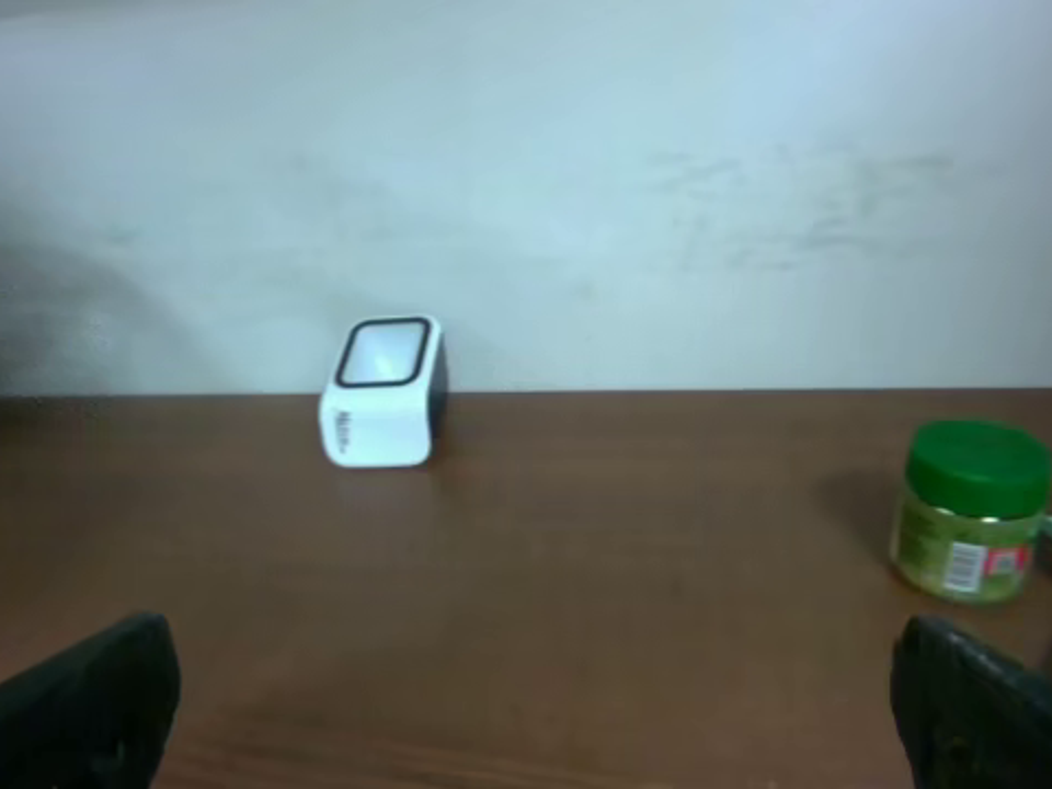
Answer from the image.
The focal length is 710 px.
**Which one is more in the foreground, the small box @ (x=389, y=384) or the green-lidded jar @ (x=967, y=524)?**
the green-lidded jar

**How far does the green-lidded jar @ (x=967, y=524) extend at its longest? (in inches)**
3.8 inches

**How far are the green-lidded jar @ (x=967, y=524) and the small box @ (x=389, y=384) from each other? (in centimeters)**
40.6 centimeters

